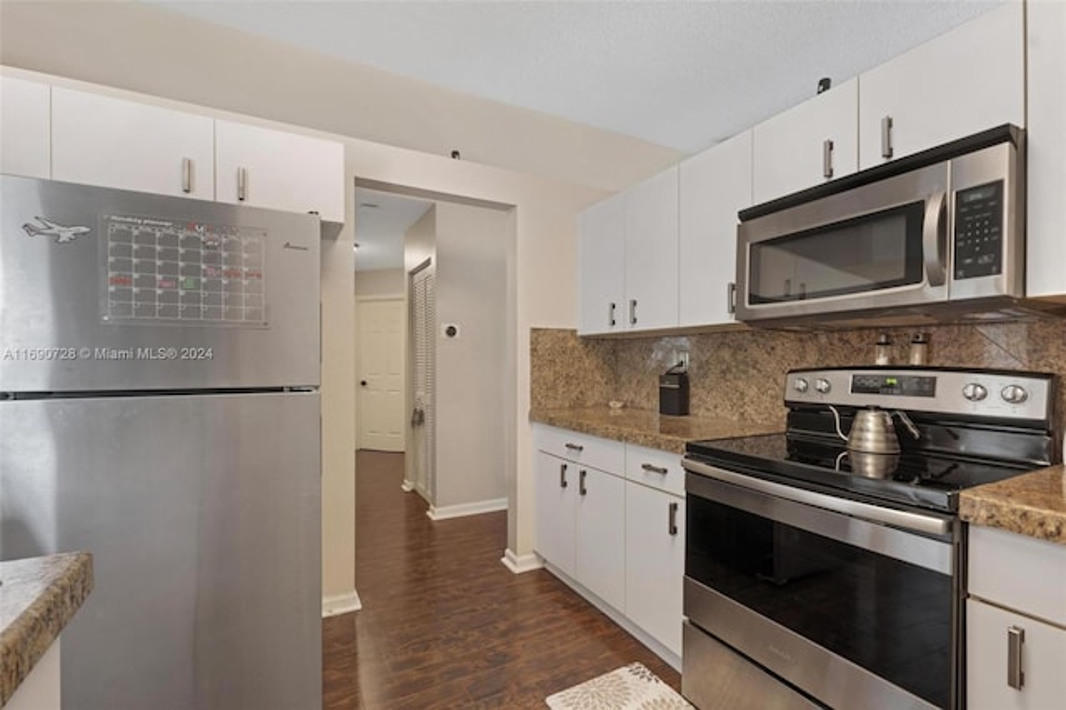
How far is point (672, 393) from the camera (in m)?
2.652
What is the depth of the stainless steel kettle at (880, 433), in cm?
152.5
